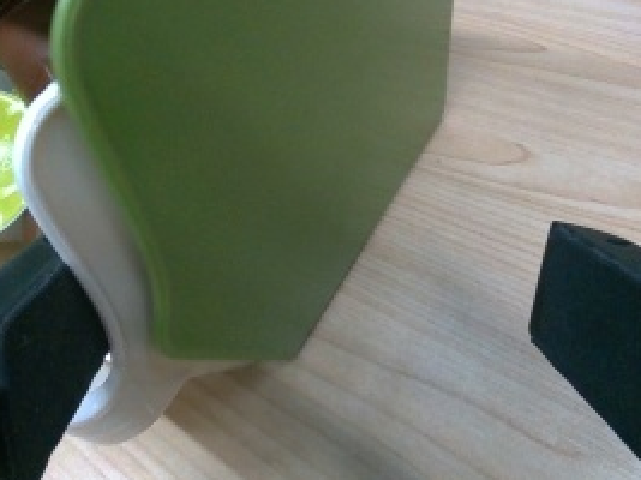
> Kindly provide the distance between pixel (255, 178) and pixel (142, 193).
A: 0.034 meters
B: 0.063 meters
A
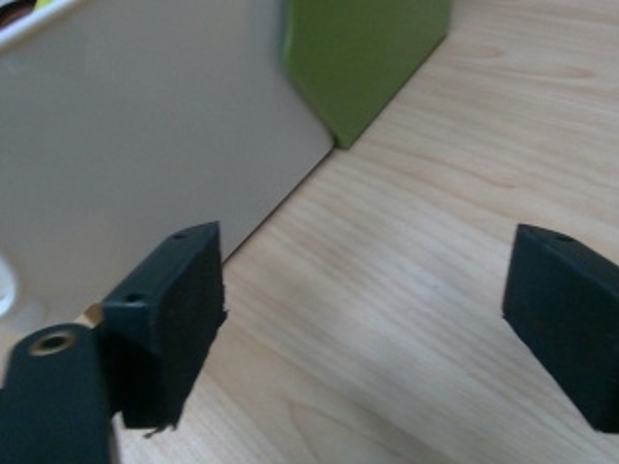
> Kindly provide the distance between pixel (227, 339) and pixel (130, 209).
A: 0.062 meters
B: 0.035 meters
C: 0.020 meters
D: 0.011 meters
A
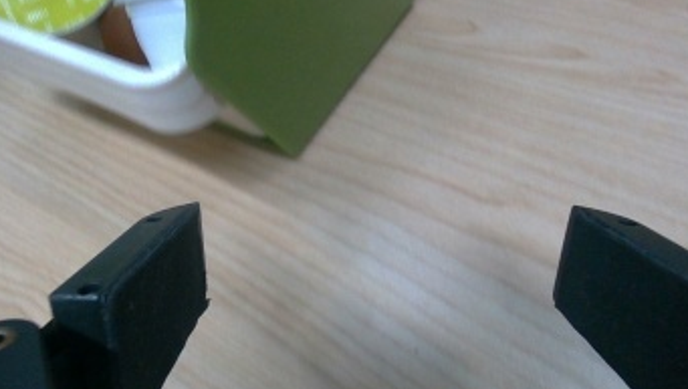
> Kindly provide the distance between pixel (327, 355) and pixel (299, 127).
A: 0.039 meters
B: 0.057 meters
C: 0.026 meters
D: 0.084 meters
D
